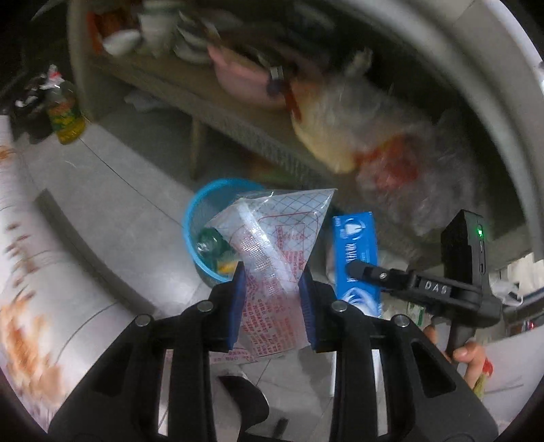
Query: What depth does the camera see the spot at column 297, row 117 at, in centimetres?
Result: 29.3
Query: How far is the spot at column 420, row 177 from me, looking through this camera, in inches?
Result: 12.4
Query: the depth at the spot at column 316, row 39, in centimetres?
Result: 43.7
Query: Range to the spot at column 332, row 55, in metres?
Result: 0.497
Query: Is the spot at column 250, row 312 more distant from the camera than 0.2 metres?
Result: no
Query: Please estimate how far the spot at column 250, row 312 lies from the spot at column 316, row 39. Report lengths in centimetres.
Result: 67.3
